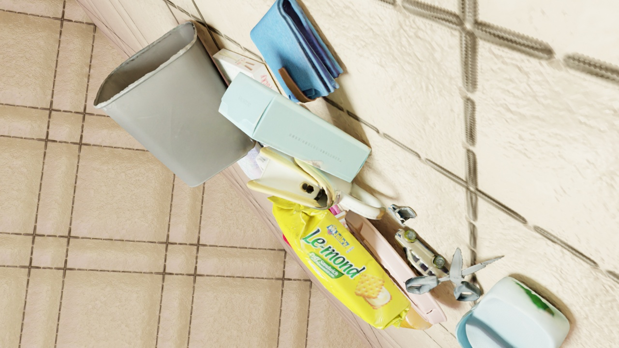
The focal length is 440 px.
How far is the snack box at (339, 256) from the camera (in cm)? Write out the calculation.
Endpoints: (325, 224), (364, 271)
Actual span ≈ 11.3 cm
Span in pixels = √((364 − 325)² + (271 − 224)²) = 61 px
Distance from the camera = focal length × actual span / span in pixels = 440 × 11.3 / 61 = 81.5 cm
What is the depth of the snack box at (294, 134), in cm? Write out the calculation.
Endpoints: (224, 92), (360, 170)
Actual span ≈ 17.6 cm
Span in pixels = √((360 − 224)² + (170 − 92)²) = 157 px
Distance from the camera = focal length × actual span / span in pixels = 440 × 17.6 / 157 = 49.3 cm
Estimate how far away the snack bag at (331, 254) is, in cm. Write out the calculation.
Endpoints: (276, 197), (398, 327)
Actual span ≈ 27.1 cm
Span in pixels = √((398 − 276)² + (327 − 197)²) = 178 px
Distance from the camera = focal length × actual span / span in pixels = 440 × 27.1 / 178 = 67.0 cm
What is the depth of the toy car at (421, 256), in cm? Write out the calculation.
Endpoints: (396, 232), (445, 276)
Actual span ≈ 9.1 cm
Span in pixels = √((445 − 396)² + (276 − 232)²) = 66 px
Distance from the camera = focal length × actual span / span in pixels = 440 × 9.1 / 66 = 60.7 cm
